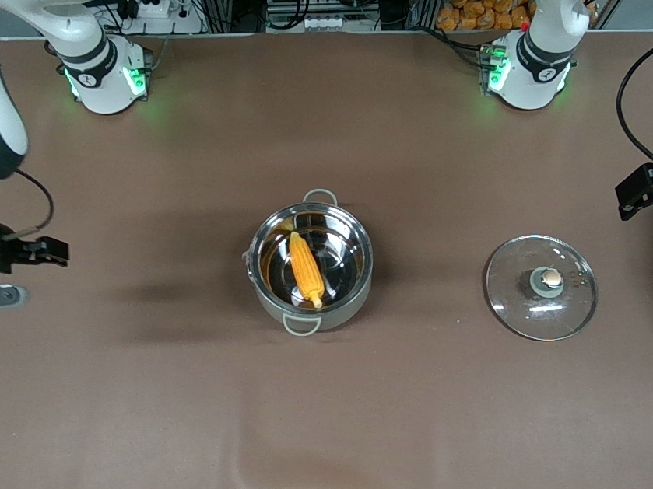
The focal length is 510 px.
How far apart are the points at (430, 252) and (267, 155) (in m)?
0.452
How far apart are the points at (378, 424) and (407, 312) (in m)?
0.240
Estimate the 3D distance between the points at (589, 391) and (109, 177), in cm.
116.4
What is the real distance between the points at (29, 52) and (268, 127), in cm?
68.9
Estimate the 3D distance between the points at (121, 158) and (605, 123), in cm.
118.5
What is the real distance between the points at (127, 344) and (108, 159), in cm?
46.9
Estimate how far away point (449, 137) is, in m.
1.233
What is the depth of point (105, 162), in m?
1.236
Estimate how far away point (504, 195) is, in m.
1.178
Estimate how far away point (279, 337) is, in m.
1.077
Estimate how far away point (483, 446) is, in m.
0.992
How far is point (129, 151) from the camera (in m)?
1.241
